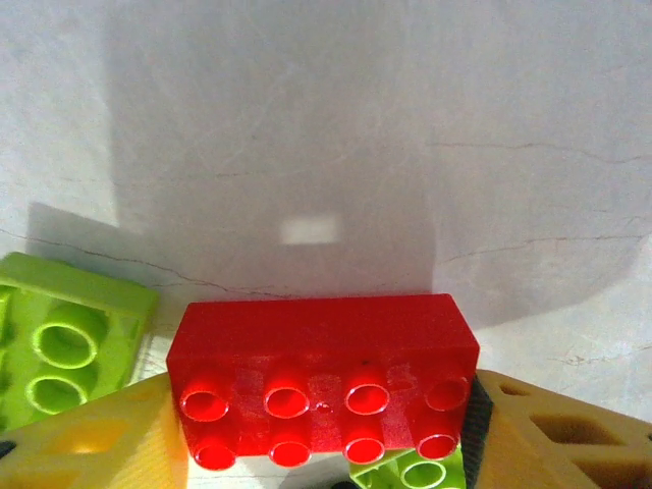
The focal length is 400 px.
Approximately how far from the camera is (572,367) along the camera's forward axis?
11.5 centimetres

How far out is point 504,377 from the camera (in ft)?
0.281

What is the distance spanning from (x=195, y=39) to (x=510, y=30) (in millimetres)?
59

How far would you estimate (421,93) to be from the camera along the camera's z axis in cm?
7.9

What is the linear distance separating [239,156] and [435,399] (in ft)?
0.216

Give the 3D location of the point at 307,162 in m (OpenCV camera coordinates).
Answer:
(-0.003, -0.017, 0.084)

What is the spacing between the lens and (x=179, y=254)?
0.092 metres

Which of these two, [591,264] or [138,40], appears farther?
[591,264]

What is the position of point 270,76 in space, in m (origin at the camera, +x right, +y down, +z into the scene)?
(-0.010, -0.032, 0.076)

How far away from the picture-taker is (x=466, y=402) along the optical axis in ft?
0.290

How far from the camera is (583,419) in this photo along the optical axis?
0.232 ft

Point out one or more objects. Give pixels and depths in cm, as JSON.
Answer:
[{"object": "red brick", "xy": [321, 392], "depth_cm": 8.6}, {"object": "lime-green brick", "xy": [61, 350], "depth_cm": 9.1}]

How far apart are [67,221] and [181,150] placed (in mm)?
31

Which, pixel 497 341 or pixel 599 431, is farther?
pixel 497 341

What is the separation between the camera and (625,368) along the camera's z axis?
0.116m

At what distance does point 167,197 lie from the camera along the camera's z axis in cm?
8.5

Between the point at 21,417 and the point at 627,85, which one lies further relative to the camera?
the point at 21,417

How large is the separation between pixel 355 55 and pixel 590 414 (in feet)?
0.256
